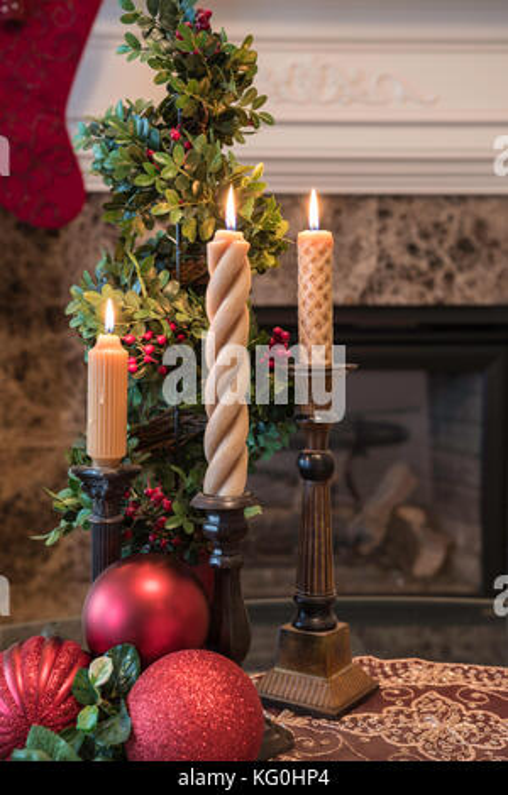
<question>the textured pillar candle located at (227, 361) broader than 0.07 m</question>
<answer>No.</answer>
<question>Find the true width of the red glitter ornament located at (195, 711). Answer in m.</question>
<answer>0.096</answer>
<question>How much length does the candle holder base located at (232, 599) have in m?</question>
<answer>0.217</answer>
<question>what depth is the textured pillar candle located at (227, 361) at
Answer in m.</question>
<answer>0.969</answer>
<question>Along its longest axis, how long is the textured pillar candle located at (227, 361) in m?</question>
<answer>0.246</answer>
<question>How far does the camera sit from the brass candle holder located at (315, 596) in m?</question>
<answer>1.072</answer>
<question>Before I go further, how long is the brass candle holder located at (315, 596) in m?</question>
<answer>0.302</answer>
